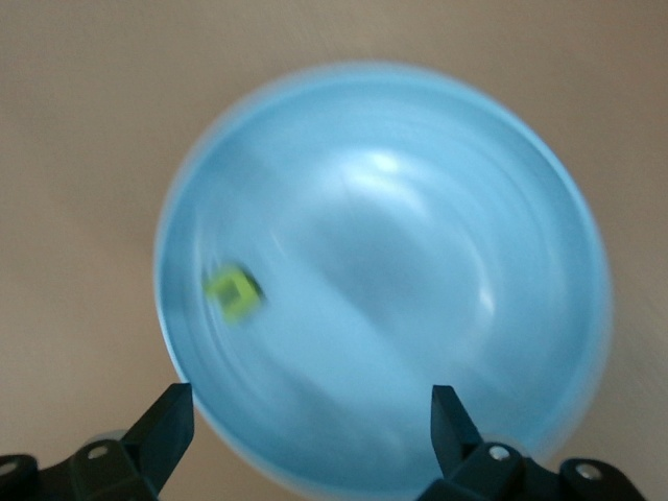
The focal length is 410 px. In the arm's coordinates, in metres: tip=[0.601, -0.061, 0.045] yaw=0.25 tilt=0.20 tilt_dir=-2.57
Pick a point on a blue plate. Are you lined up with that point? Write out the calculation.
Blue plate: pixel (407, 245)
Where the gripper would land: (333, 364)
Gap right in the image: about 0.037 m
Gap up in the image: about 0.061 m
Image right, in the arm's axes = (cos(yaw), sin(yaw)) = (cos(0.25), sin(0.25)) = (0.969, 0.247)
Image up, in the arm's axes = (-sin(yaw), cos(yaw)) = (-0.247, 0.969)
Move = gap right * image right + gap up * image up = 0.037 * (0.969, 0.247) + 0.061 * (-0.247, 0.969) = (0.021, 0.068) m
Goal = tip + move = (0.601, -0.061) + (0.021, 0.068) = (0.622, 0.007) m
Distance to move = sqrt(0.021^2 + 0.068^2) = 0.071 m
Lined up (within 0.02 m)? 0.071 >= 0.02, so no
